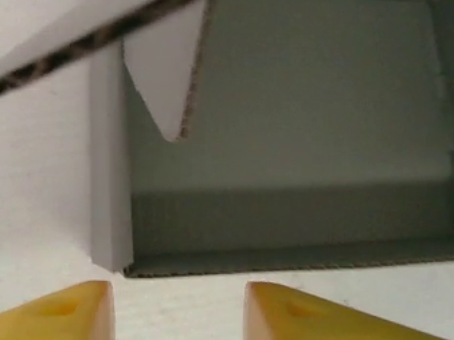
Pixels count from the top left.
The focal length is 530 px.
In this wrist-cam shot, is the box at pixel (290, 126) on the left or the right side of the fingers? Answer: right
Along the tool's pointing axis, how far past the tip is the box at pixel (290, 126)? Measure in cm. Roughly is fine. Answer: 11
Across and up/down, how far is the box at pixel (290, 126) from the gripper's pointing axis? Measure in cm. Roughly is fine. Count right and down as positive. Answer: (4, 2)
